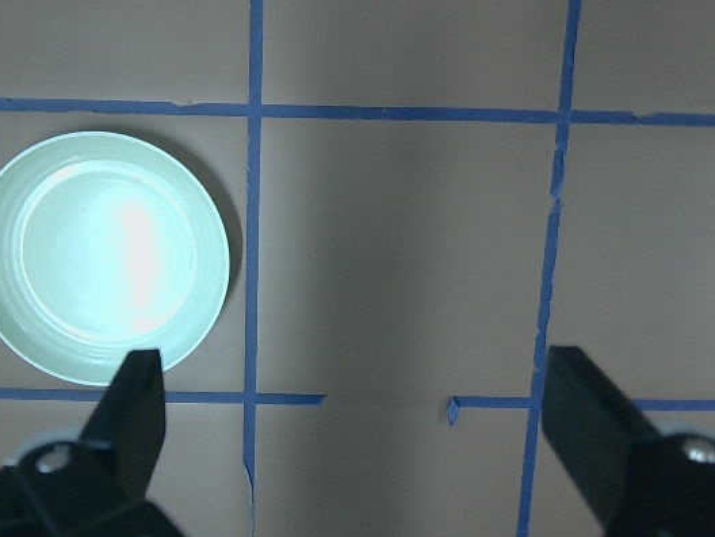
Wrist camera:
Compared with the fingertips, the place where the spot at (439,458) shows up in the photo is lower.
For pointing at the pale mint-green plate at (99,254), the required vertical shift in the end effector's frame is down.
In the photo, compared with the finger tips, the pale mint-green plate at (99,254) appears higher.
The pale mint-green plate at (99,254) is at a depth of 502 mm.
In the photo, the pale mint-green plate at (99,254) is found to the left of the gripper.
